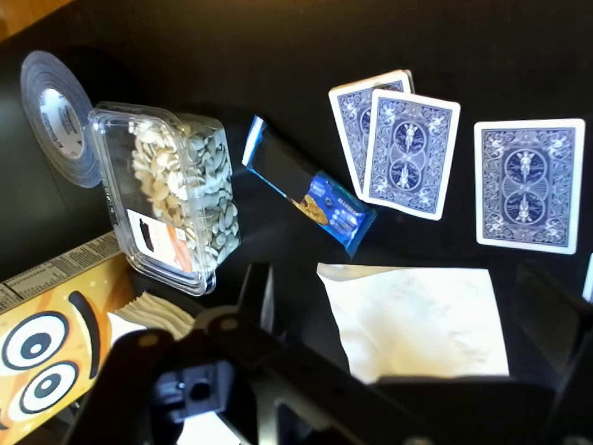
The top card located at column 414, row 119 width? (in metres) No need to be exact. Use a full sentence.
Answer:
The top card located at column 414, row 119 measures 0.06 metres across.
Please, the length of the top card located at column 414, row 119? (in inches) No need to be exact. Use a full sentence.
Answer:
Judging from the image, the top card located at column 414, row 119 is about 3 inches long.
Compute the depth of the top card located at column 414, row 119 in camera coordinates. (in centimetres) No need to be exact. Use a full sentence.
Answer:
Looking through the camera, the top card located at column 414, row 119 is about 32 centimetres away.
